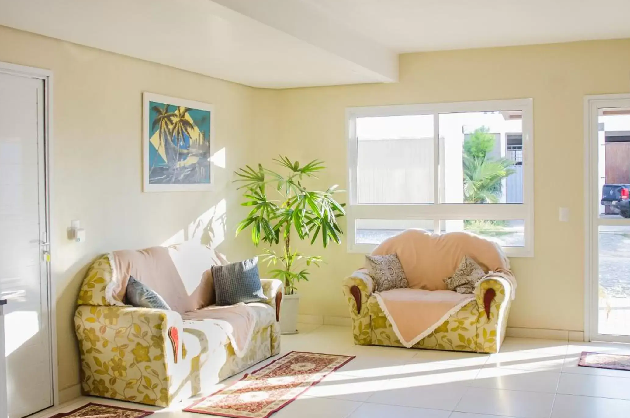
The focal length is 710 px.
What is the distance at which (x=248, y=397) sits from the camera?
4800mm

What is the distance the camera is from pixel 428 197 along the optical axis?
273 inches

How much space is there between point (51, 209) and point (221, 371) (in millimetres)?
1638

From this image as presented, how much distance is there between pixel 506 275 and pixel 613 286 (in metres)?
1.02

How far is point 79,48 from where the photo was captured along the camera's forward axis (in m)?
4.86

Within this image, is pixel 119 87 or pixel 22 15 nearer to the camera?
pixel 22 15

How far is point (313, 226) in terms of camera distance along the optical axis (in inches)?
266

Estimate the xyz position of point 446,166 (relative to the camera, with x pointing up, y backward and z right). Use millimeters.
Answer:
(411, -6873, 1272)

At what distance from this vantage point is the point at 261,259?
7.37 m

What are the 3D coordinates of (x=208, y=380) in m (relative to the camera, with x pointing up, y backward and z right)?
(-1.18, -4.95, -0.74)

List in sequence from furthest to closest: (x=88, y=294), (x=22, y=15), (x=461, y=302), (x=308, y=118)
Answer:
(x=308, y=118) → (x=461, y=302) → (x=88, y=294) → (x=22, y=15)

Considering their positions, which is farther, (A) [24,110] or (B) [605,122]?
(B) [605,122]

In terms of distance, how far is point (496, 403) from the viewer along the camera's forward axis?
15.2 ft

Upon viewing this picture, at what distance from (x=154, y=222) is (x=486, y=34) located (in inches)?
125

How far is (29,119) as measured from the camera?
14.7 ft

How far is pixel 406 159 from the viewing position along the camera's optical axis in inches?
276

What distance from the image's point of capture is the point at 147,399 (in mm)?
4599

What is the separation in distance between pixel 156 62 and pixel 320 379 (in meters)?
2.78

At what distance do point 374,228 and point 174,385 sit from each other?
3108 millimetres

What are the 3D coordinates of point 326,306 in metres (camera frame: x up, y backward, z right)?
(-0.99, -7.26, 0.11)

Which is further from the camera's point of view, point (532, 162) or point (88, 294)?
point (532, 162)

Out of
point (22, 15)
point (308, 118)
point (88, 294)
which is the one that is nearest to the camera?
point (22, 15)

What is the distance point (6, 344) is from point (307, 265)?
325 cm
